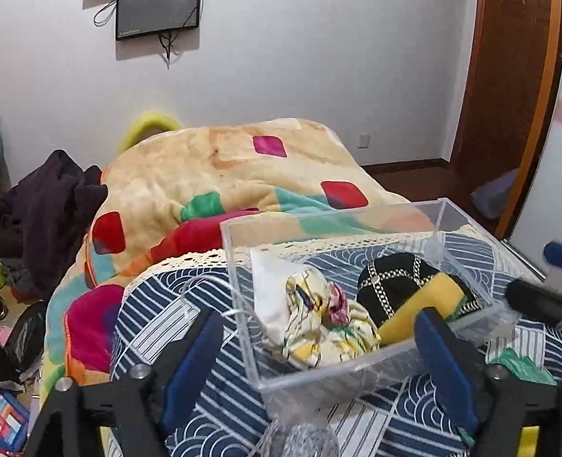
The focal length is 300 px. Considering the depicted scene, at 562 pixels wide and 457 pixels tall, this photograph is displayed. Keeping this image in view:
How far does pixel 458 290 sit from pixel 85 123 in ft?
5.19

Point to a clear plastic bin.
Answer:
(242,297)

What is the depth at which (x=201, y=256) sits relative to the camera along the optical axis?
347 millimetres

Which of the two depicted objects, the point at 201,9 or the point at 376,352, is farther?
the point at 201,9

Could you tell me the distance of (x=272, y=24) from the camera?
123.5 centimetres

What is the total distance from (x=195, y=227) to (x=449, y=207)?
0.38 m

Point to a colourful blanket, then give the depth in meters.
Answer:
(223, 173), 0.659 meters

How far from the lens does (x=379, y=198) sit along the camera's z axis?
2.012 feet

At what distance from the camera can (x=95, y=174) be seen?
69.7 cm

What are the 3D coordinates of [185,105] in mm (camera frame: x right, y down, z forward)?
(-488, -603, 1332)

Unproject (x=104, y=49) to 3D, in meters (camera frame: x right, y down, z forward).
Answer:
(-0.855, -0.820, 1.010)

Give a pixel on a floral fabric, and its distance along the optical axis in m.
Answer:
(320,332), 0.182 m

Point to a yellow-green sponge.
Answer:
(420, 307)

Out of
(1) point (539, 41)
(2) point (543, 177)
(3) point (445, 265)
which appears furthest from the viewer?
(1) point (539, 41)

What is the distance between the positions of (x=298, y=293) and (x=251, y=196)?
0.40 m

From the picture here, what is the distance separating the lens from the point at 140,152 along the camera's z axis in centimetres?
70.9

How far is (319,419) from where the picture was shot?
18.2 centimetres

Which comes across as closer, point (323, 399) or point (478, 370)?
point (478, 370)

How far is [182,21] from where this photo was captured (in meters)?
1.04

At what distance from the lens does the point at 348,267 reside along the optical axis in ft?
1.05

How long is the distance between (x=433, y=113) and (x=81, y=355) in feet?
7.72
